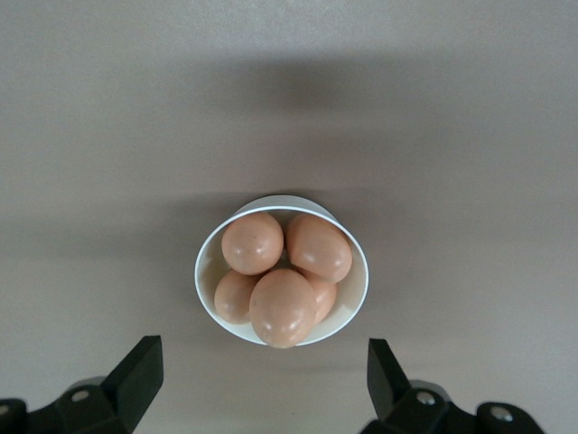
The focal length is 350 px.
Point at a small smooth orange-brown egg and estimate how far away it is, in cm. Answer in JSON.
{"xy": [251, 243], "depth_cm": 22.1}
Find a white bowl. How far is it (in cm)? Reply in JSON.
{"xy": [211, 267], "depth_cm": 25.4}
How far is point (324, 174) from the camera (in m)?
0.252
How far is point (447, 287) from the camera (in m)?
0.298
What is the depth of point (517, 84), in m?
0.225
